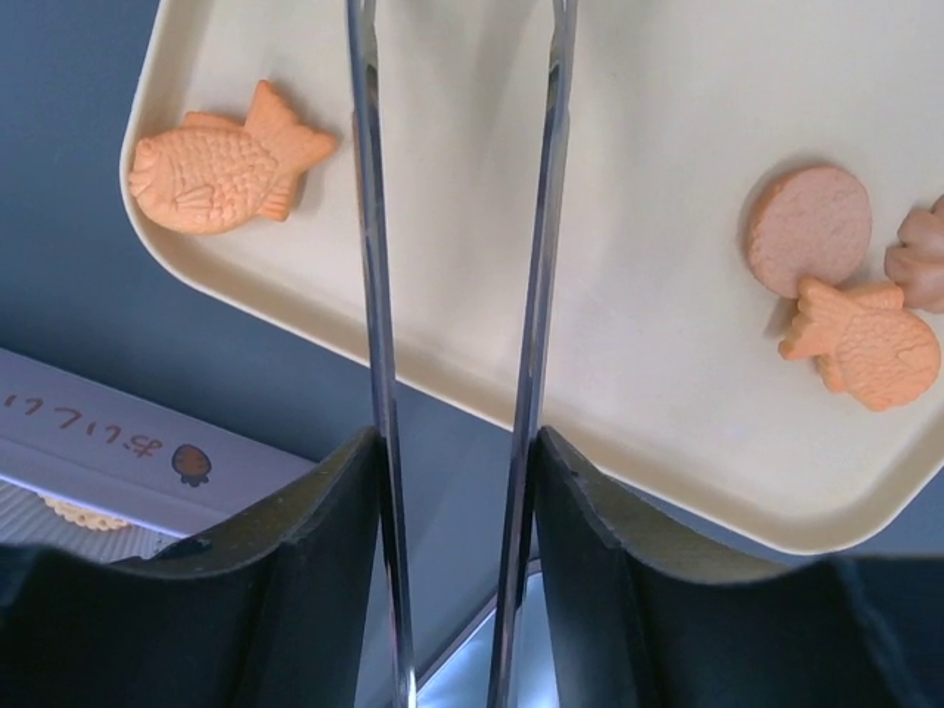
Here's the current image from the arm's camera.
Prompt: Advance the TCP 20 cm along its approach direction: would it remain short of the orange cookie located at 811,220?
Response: No

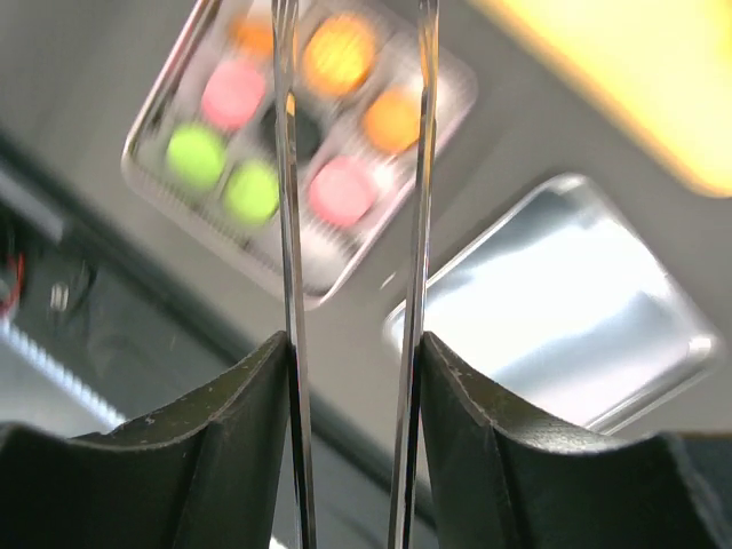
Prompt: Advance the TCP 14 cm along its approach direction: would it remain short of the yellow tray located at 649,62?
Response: Yes

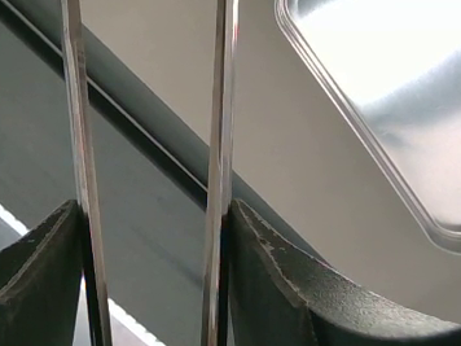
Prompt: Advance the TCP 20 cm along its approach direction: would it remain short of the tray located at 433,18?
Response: No

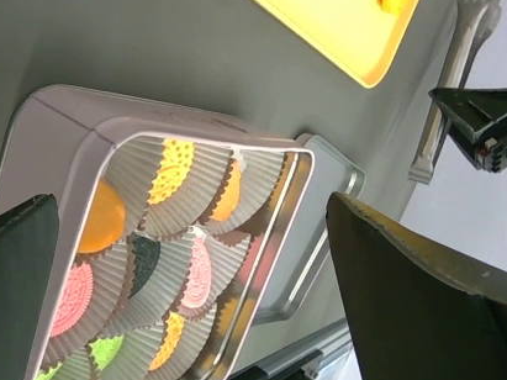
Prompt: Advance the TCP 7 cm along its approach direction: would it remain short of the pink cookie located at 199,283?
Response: No

